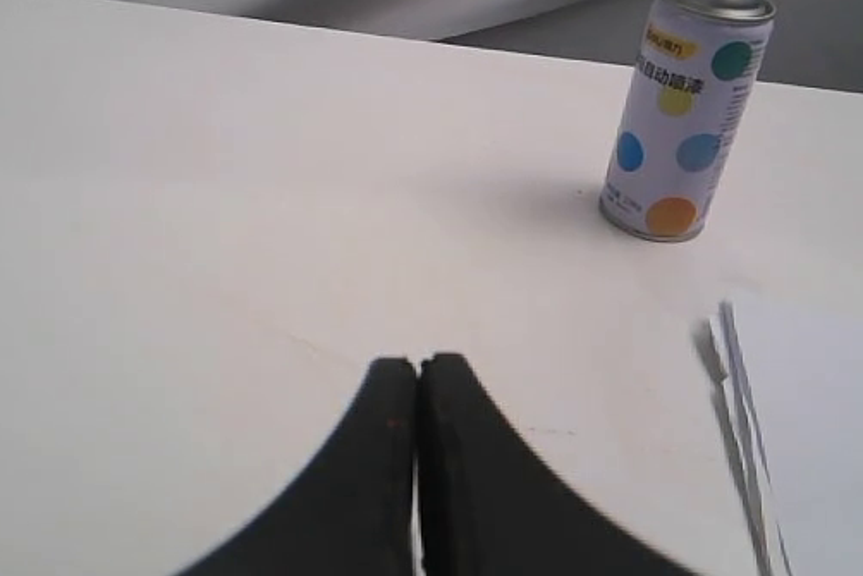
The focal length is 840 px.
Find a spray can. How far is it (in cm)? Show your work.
Pixel: (709, 26)
Edge pixels: (637, 66), (744, 103)
Apparent span = √((744 − 637)² + (103 − 66)²) = 113 px
Physical span ≈ 5.6 cm
Depth = focal length × physical span / apparent span = 840 × 5.6 / 113 = 41.6 cm
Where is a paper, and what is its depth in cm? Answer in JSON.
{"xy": [843, 408], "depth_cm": 37.1}
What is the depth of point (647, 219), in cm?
46.7
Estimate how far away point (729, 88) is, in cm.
42.4
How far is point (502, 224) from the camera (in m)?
0.47
